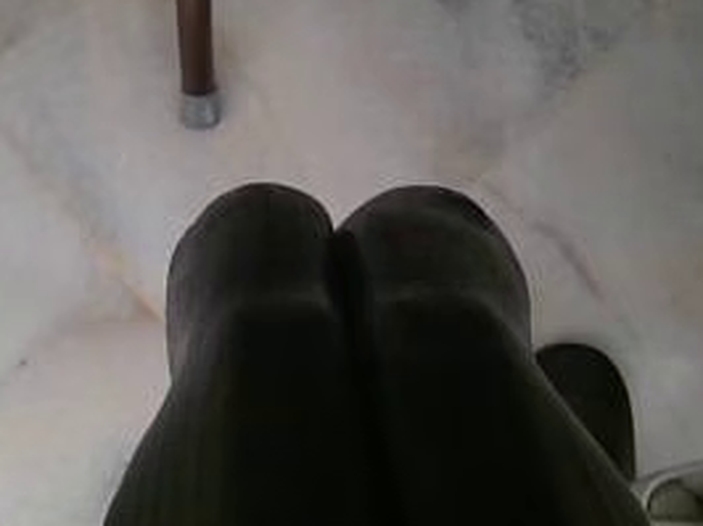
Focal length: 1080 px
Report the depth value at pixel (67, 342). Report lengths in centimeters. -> 65.4 cm
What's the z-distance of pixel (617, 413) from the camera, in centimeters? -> 63.3 cm
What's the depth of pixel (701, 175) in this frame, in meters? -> 0.649 m
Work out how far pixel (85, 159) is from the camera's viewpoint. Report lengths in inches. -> 25.9 in
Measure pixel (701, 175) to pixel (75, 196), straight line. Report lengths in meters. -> 0.373 m
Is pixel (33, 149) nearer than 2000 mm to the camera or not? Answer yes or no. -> yes
